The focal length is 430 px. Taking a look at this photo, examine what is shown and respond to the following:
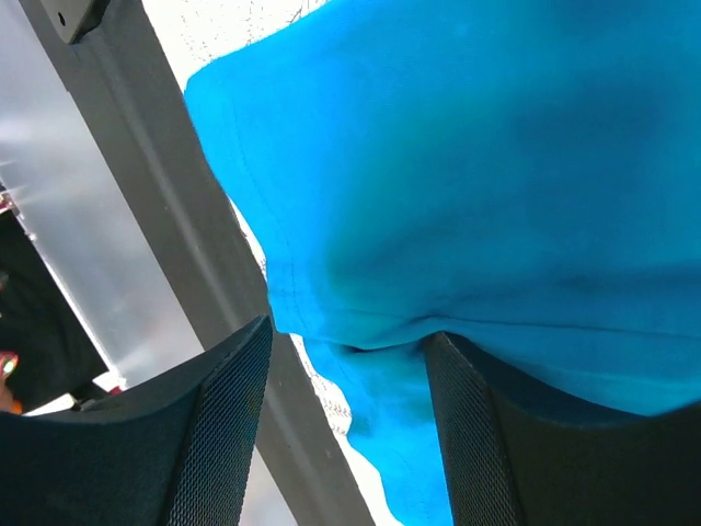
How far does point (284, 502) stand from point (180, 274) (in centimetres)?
22.5

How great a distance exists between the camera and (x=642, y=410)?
0.371 feet

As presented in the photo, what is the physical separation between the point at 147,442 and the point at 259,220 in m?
0.122

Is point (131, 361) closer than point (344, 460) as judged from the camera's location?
No

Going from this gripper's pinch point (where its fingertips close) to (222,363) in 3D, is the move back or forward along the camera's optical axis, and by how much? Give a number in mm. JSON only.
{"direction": "back", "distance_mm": 51}

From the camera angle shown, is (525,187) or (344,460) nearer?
(525,187)

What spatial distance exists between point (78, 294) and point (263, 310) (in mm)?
440

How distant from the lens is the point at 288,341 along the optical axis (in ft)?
0.741

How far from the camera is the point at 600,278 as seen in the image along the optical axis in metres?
0.105

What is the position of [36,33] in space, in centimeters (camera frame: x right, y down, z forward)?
(-18.9, -14.1, 25.6)

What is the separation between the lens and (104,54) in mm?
214

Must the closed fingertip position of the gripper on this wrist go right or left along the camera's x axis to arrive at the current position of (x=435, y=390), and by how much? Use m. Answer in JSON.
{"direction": "right", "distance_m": 0.027}

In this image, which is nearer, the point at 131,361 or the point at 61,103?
the point at 61,103

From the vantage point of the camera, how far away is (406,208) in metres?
0.130

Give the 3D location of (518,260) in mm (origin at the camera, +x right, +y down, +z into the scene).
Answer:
(45, -2, 116)

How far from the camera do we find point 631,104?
0.282ft

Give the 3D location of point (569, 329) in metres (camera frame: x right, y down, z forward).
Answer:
(0.058, 0.016, 0.114)

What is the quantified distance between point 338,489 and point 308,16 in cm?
26.4

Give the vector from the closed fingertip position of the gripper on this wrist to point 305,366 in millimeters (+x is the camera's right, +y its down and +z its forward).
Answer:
(-23, 33, 78)

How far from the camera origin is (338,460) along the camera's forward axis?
0.255 m

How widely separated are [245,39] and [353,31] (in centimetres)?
5.2

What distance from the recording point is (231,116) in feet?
0.507

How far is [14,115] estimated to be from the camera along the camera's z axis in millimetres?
364

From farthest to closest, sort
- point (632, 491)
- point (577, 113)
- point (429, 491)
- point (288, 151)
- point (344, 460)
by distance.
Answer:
point (344, 460)
point (429, 491)
point (288, 151)
point (577, 113)
point (632, 491)

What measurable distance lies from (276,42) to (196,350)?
0.265m

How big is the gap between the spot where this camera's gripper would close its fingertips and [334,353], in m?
0.034

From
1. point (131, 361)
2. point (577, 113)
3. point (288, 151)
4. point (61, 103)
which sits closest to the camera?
point (577, 113)
